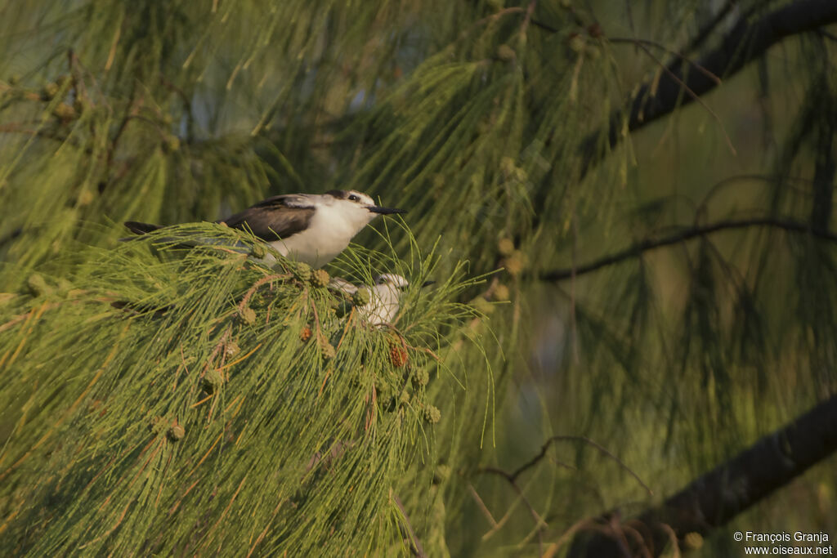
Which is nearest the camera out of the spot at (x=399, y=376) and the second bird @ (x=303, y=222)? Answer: spot at (x=399, y=376)
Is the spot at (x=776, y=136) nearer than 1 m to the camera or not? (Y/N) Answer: N.
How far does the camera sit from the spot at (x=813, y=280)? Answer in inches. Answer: 56.6
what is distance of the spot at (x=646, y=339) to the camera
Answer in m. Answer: 1.529
